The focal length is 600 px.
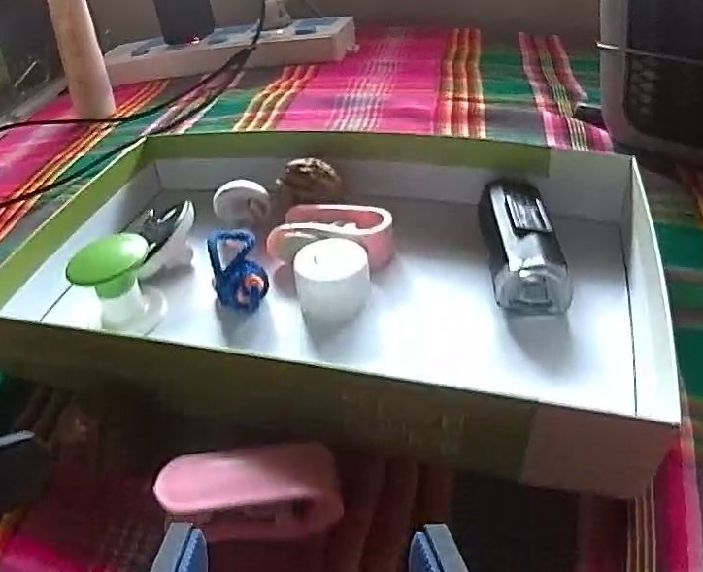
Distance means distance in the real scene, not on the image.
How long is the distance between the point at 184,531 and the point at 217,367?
6.4 cm

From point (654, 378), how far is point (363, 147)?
165 mm

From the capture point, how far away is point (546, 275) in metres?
0.20

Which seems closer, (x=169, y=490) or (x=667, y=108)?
(x=169, y=490)

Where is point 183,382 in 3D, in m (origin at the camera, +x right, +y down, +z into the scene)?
(-0.051, 0.028, 0.173)

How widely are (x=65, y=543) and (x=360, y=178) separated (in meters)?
0.20

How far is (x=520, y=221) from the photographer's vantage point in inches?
8.61

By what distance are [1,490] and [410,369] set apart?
0.13 meters

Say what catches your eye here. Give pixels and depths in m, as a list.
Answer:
- box (405, 409): 0.152 m

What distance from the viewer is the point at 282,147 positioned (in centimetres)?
28.2

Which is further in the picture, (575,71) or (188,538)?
(575,71)

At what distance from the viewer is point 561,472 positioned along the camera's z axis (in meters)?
0.15

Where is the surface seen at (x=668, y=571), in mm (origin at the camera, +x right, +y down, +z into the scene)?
(88, 72, 131)

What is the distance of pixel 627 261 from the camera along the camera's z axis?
0.738 ft

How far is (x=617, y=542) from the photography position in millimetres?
141

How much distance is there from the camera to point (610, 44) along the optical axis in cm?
28.9

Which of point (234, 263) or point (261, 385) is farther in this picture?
point (234, 263)

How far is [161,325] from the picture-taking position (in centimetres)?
22.5
